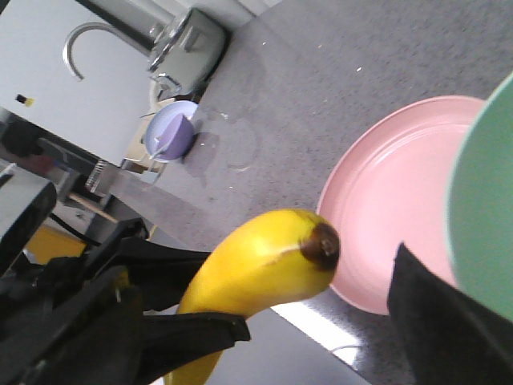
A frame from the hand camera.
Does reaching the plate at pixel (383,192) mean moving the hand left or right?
right
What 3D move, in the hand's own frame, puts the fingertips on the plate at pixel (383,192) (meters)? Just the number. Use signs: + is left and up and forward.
(-0.120, -0.070, 0.256)
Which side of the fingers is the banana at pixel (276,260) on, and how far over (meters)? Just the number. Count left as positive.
-0.006
